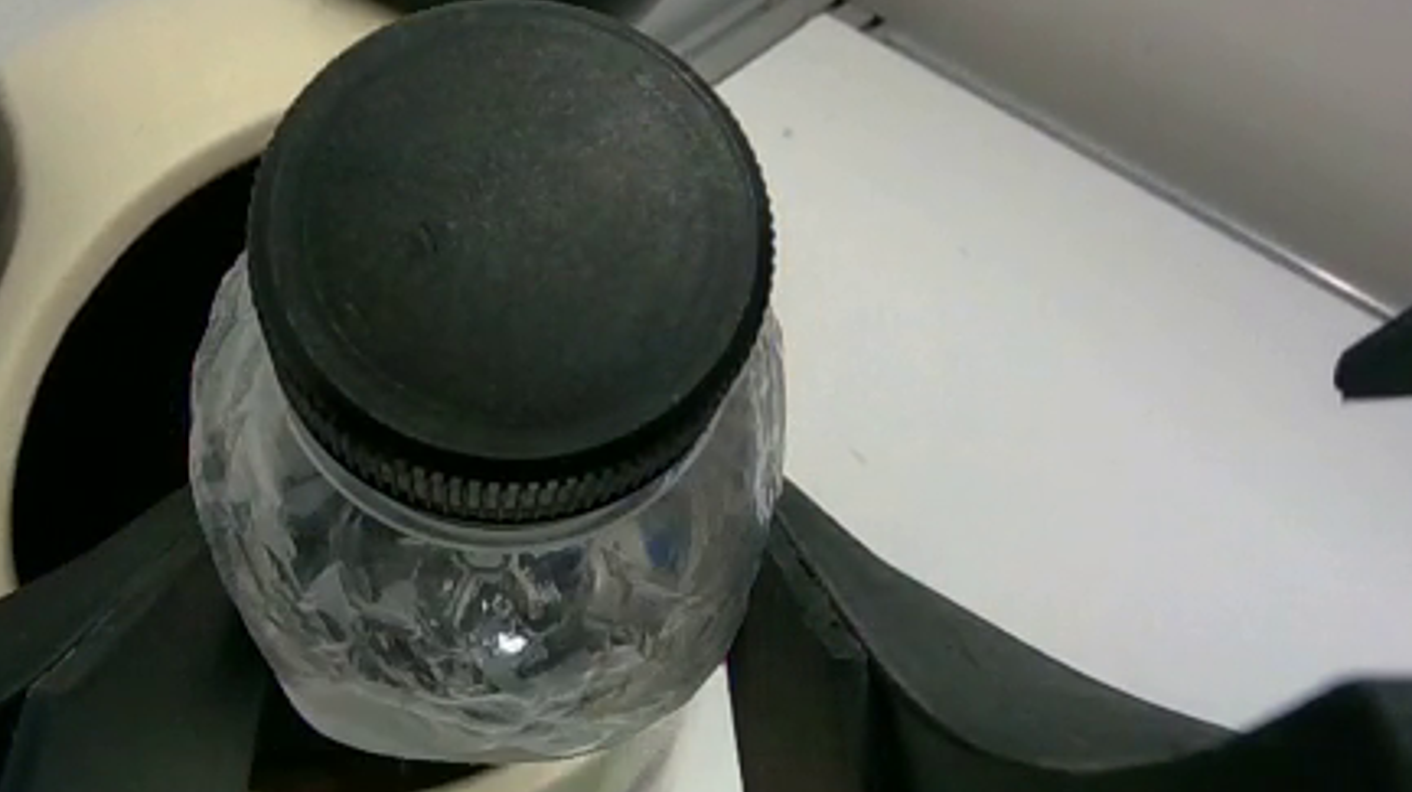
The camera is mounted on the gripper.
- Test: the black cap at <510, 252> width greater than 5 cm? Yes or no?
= No.
